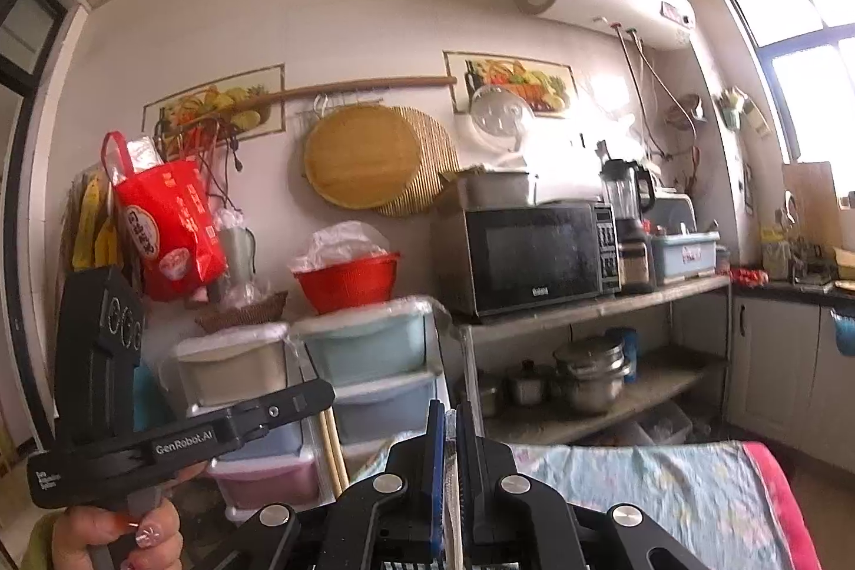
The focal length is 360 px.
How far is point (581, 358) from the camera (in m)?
1.00
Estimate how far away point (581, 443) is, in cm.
103.8
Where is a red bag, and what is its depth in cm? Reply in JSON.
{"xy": [162, 201], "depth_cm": 69.9}
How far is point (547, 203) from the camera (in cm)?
89.2
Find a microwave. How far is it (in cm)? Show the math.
Pixel: (503, 259)
Endpoints: (519, 207), (523, 308)
Size in the image = sqrt((523 - 519)^2 + (308 - 207)^2) = 101 px
Physical size ≈ 25.5 cm
Depth = focal length * physical size / size in the image = 360 * 25.5 / 101 = 90.9 cm
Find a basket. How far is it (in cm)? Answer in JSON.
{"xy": [365, 280], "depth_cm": 82.9}
